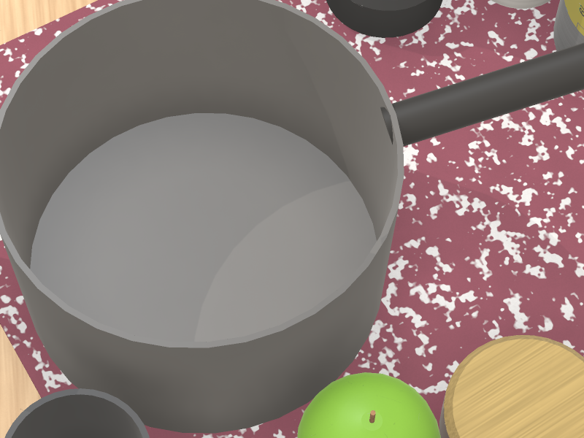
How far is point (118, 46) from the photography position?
879mm

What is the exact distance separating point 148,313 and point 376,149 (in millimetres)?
149

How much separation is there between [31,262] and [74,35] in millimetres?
134

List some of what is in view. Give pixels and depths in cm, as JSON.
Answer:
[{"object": "pot", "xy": [217, 200], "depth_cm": 92.7}]

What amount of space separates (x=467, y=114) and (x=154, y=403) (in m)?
0.210

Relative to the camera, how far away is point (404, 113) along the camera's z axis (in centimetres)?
82.4

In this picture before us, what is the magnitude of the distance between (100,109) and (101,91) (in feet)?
0.048

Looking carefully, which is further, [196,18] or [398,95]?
[398,95]

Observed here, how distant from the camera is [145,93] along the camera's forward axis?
92.5cm

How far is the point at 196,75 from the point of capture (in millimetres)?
921

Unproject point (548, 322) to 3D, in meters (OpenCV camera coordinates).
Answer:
(0.137, 0.055, 0.899)

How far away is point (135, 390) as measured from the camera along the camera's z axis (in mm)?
826

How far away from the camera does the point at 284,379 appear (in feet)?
2.712

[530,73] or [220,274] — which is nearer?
[530,73]

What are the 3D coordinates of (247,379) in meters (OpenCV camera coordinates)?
(-0.021, 0.077, 0.807)

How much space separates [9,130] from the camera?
834mm

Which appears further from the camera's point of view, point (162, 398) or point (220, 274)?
point (220, 274)

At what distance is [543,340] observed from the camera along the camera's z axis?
85.6 centimetres
